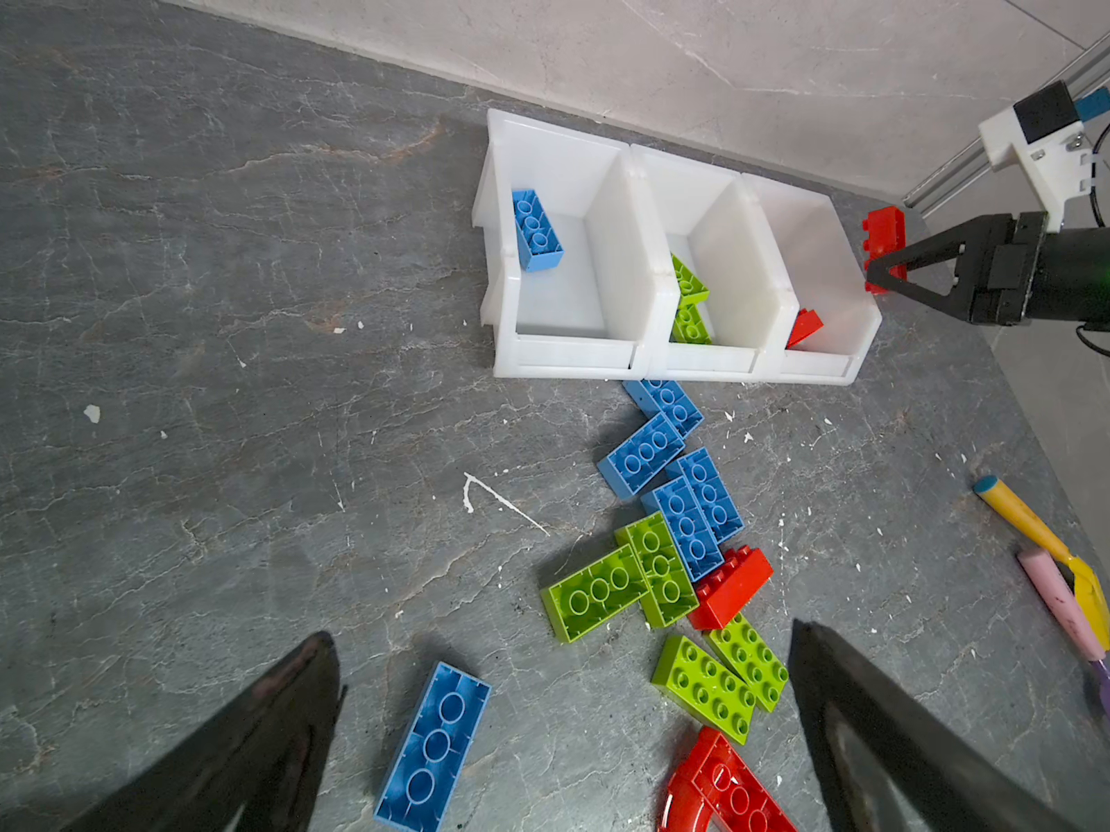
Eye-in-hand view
In camera coordinates, the green lego at [709, 691] has a depth of 299 millimeters.
The green lego at [709, 691] has a width of 35 millimeters.
The real-world distance between the blue lego at [695, 466] and the blue brick at [413, 799] is approximately 255 millimeters.
Of the blue brick at [413, 799] and the blue lego at [695, 466], the one sitting further away is the blue lego.
